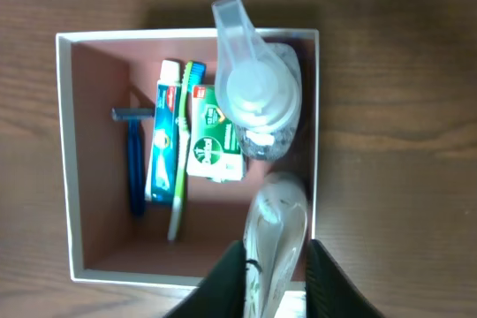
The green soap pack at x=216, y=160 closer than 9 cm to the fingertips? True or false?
False

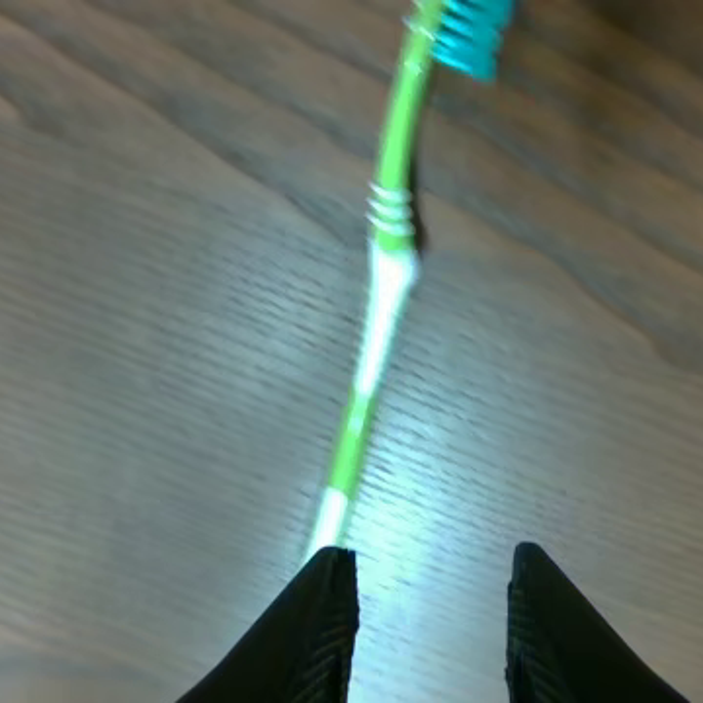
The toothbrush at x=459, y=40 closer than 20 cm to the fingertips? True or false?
True

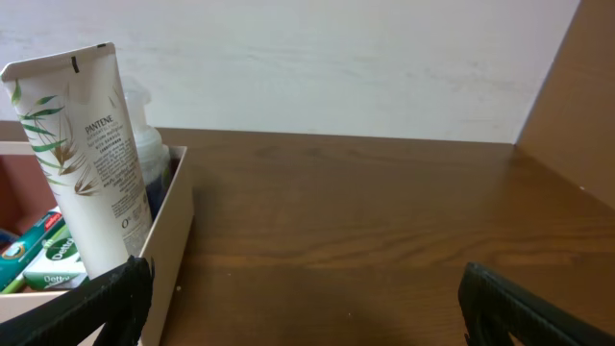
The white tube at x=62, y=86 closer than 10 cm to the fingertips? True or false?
False

